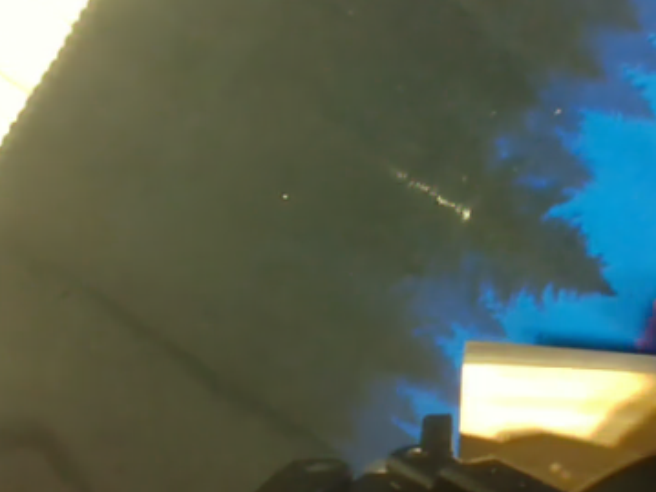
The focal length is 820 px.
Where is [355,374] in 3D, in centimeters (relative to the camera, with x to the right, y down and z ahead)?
(1.4, 6.7, 43.2)

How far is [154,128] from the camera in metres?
0.455

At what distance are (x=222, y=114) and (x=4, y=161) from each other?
0.125 metres

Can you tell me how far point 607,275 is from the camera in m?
0.399

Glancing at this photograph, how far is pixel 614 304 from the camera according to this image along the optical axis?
398 millimetres

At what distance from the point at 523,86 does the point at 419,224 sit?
0.087 meters

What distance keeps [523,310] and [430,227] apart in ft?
0.208

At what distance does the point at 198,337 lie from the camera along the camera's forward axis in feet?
1.485

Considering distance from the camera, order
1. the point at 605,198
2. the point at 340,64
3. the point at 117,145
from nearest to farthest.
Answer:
the point at 605,198 → the point at 340,64 → the point at 117,145

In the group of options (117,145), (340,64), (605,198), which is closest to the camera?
(605,198)

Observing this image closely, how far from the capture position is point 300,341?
1.440 feet

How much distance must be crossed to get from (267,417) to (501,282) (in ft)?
0.467

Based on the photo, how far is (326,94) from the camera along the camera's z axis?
43.1 centimetres

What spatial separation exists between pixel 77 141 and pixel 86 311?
3.60 inches

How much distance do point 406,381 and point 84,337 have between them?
17.6 cm

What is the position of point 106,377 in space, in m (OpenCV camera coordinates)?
(-0.117, 0.071, 0.466)

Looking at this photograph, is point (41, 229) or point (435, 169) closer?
point (435, 169)

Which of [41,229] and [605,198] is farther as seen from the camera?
[41,229]

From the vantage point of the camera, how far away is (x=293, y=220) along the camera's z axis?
17.24 inches

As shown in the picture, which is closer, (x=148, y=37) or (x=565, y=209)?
(x=565, y=209)

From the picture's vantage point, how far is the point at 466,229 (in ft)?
1.363

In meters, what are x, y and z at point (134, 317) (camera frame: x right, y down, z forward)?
(-0.102, 0.038, 0.461)

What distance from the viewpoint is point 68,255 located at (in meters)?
0.469
